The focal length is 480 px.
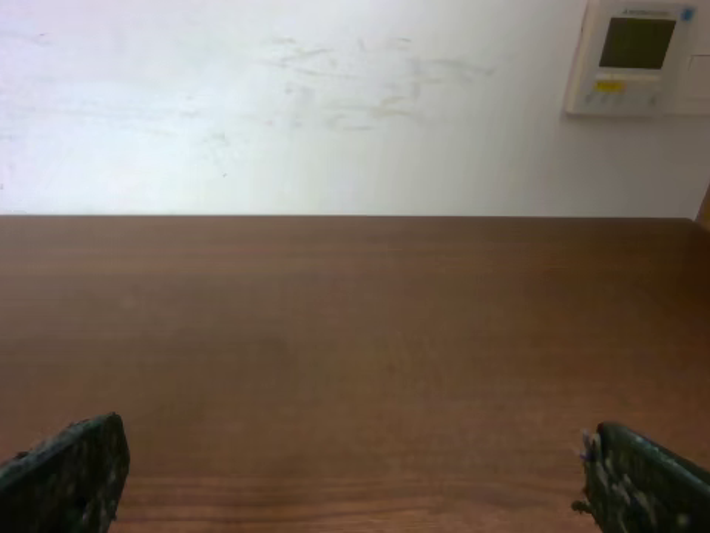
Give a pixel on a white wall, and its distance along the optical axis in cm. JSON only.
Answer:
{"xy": [265, 104], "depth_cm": 55.9}

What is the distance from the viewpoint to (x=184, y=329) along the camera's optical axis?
0.408 m

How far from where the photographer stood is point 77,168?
1.882ft

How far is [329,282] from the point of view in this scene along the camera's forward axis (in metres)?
0.488

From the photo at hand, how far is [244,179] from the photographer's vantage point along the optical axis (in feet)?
1.969

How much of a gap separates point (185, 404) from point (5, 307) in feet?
0.729

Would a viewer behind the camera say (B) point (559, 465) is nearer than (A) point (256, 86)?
Yes

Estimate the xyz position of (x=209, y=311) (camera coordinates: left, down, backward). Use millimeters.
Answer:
(130, 40, -432)

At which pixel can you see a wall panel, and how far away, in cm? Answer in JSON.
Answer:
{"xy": [641, 52], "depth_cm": 56.1}

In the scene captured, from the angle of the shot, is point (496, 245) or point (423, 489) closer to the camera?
point (423, 489)

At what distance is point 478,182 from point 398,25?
21.9 cm

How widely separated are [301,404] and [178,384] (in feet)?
0.303

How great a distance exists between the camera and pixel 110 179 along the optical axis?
584 millimetres

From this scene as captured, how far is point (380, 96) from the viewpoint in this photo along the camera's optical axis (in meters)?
0.567

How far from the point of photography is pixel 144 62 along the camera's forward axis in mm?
525

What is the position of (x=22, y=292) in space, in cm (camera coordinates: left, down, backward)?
(30.8, 2.4, -44.6)

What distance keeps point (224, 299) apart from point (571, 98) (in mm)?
474

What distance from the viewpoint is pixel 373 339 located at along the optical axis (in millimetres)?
406

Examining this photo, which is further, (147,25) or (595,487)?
(147,25)
